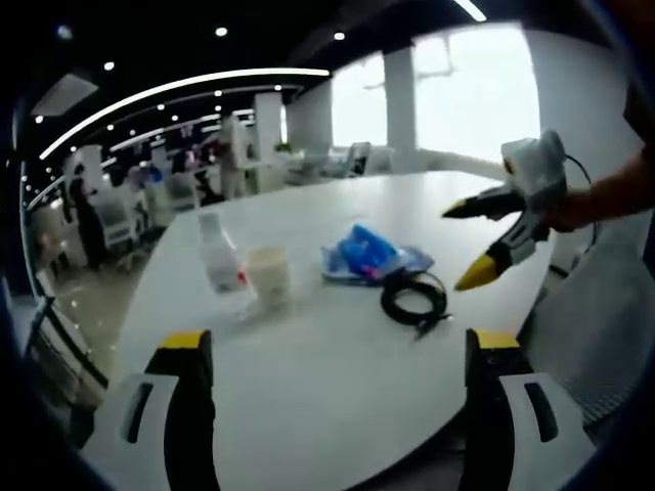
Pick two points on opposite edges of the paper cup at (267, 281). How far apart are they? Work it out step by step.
True span: about 10.0 cm
Edge pixels: (263, 247), (271, 308)
Span in pixels = sqrt((271 - 263)^2 + (308 - 247)^2) = 62 px
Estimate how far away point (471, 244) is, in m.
0.492
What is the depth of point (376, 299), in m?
0.348
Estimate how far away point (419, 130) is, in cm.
260.5
